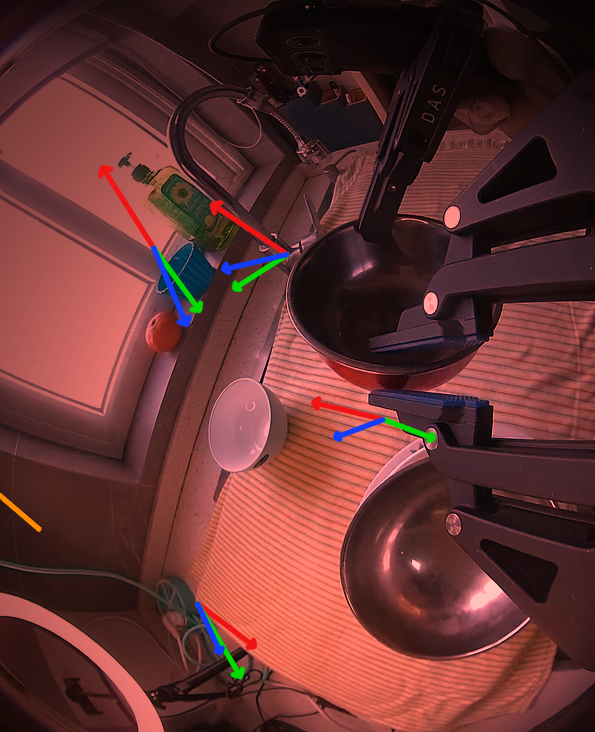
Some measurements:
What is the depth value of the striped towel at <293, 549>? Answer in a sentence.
The striped towel at <293, 549> sits 27 cm from the camera.

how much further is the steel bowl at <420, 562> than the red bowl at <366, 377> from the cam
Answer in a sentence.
The steel bowl at <420, 562> is farther from the camera than the red bowl at <366, 377> by 3 cm.

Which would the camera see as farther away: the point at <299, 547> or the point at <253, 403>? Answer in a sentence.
In this photo, of the point at <299, 547> and the point at <253, 403>, the more distant one is the point at <253, 403>.

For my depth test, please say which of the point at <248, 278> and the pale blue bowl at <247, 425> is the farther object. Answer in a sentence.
Of the two, the point at <248, 278> and the pale blue bowl at <247, 425>, the farther is the point at <248, 278>.

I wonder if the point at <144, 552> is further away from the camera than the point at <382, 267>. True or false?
true

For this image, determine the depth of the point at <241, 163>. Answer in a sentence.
The distance between the camera and the point at <241, 163> comes out to 58 cm.

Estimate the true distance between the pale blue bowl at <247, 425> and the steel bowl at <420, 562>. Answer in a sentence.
The actual distance between the pale blue bowl at <247, 425> and the steel bowl at <420, 562> is close to 25 cm.

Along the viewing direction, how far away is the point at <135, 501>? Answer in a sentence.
The range from the camera to the point at <135, 501> is 40 cm.

